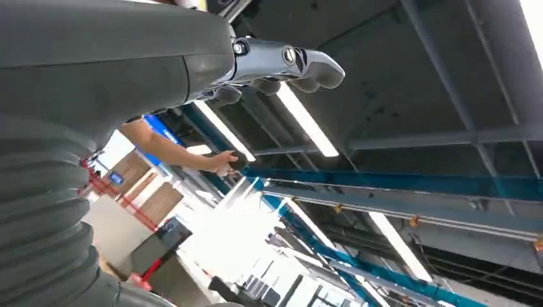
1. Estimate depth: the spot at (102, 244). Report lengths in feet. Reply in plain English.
It's 5.4 ft away.
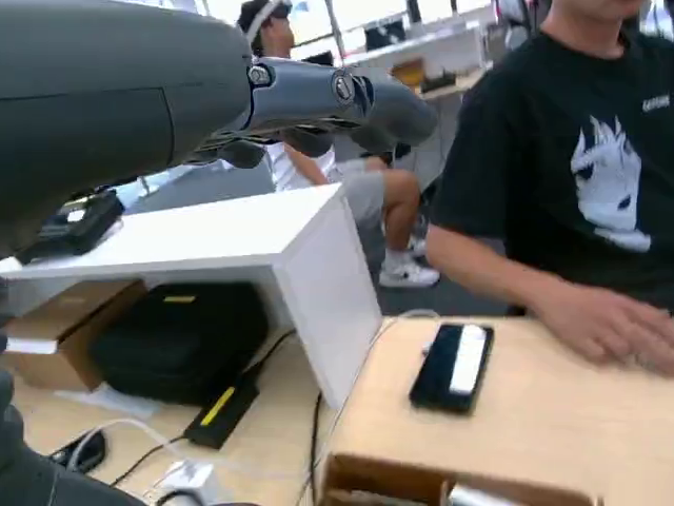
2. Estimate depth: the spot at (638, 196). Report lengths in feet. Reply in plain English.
It's 2.5 ft away.
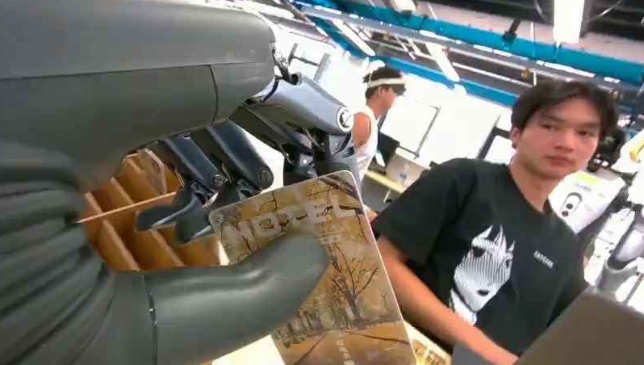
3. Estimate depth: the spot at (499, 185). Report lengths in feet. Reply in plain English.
It's 2.5 ft away.
